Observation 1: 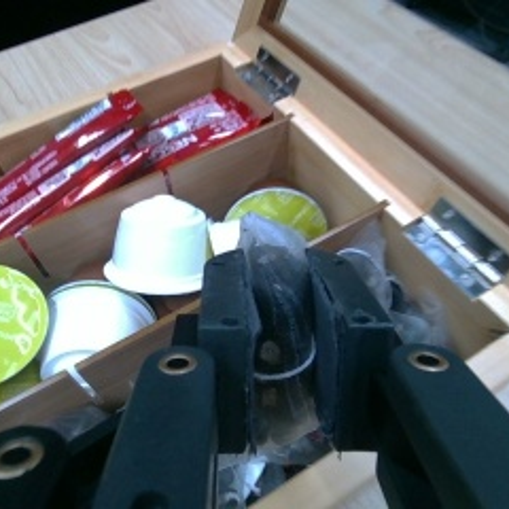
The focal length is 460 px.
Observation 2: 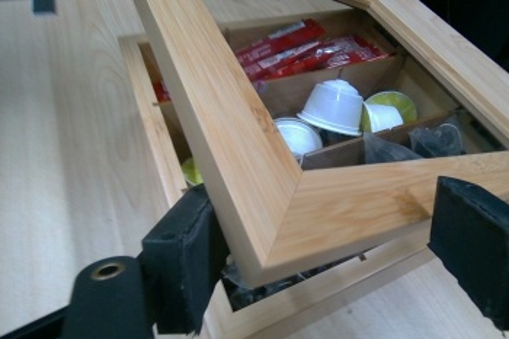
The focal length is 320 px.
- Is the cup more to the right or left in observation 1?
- left
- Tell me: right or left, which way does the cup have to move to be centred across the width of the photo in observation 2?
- left
